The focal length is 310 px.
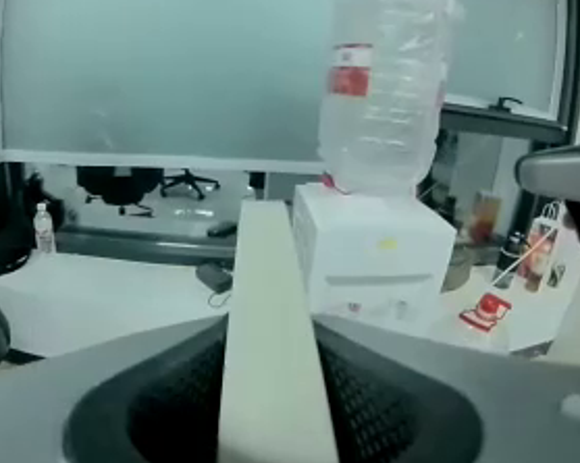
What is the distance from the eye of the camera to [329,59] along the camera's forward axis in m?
0.59

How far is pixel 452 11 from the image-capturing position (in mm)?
443

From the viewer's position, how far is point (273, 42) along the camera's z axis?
3.164 feet

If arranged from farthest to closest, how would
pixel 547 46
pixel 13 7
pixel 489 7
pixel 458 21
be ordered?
pixel 547 46, pixel 489 7, pixel 13 7, pixel 458 21

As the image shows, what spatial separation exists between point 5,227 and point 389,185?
4.855ft

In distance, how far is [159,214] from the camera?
129.6 cm

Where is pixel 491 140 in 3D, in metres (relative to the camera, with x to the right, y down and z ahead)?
(0.917, -0.374, 1.249)

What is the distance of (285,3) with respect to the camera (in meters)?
0.90

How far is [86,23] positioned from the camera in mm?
834

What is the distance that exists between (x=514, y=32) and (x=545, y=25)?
0.22 m

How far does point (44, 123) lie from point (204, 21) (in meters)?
0.76

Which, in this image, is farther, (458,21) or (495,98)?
(495,98)

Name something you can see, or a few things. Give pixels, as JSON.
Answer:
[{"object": "strip", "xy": [281, 428]}]

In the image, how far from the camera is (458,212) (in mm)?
1391

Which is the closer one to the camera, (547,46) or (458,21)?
(458,21)

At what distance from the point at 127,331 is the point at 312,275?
72.7 centimetres

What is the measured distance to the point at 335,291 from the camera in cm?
63.8

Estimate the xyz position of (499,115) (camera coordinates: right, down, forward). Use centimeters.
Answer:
(88.1, -44.1, 111.2)
